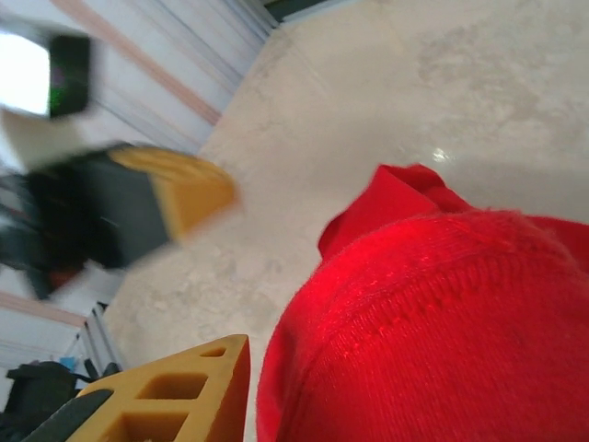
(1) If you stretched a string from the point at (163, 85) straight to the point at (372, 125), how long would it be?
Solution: about 511 millimetres
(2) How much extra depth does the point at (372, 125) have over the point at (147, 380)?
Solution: about 366 millimetres
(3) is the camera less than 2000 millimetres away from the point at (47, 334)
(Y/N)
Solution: Y
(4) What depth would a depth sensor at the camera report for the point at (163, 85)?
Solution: about 751 millimetres
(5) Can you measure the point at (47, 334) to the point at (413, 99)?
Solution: about 793 millimetres
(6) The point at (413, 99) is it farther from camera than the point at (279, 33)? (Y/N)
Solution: N
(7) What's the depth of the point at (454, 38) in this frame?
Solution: about 408 millimetres
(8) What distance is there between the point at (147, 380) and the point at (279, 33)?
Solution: about 822 millimetres
